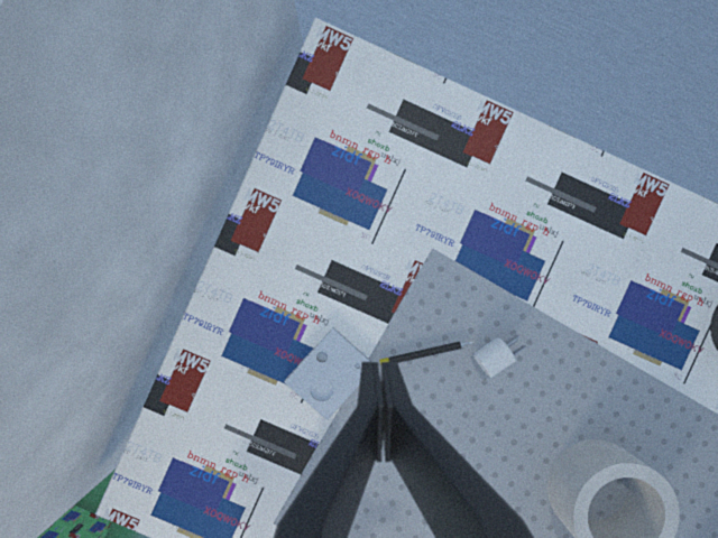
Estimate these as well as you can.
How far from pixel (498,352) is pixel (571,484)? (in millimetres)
148 mm
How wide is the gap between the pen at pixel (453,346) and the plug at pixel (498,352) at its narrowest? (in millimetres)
9 mm
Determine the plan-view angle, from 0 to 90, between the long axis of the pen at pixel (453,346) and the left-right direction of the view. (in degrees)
12 deg
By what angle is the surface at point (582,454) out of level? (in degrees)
90 deg
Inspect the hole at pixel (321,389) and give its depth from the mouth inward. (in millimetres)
3 mm
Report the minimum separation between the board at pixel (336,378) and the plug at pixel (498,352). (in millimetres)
103 mm
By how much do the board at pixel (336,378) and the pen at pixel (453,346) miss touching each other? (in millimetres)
5 mm
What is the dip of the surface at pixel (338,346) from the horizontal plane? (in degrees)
0 deg
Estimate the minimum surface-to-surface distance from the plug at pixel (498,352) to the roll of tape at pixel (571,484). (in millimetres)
119 mm
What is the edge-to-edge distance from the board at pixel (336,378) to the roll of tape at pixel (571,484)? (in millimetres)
222 mm
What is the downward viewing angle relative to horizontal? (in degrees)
88 deg
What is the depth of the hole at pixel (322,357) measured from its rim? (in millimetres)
9 mm
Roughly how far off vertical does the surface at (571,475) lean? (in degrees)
0 deg
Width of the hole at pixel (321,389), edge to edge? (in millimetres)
25 mm
